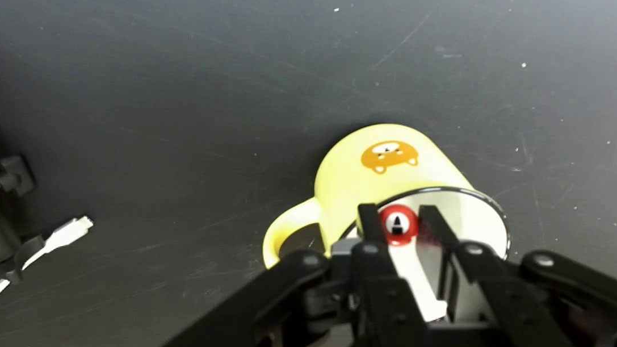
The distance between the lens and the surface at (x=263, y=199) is 27.8cm.
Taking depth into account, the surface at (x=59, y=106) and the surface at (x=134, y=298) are 15.0cm apart.
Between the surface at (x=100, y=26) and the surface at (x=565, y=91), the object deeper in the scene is the surface at (x=565, y=91).
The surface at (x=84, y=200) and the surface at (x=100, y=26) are 10.8cm apart.
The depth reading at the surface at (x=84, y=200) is 26.3cm.
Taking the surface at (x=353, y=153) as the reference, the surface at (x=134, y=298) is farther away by 7.8cm.
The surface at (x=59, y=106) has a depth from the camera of 23.1cm.
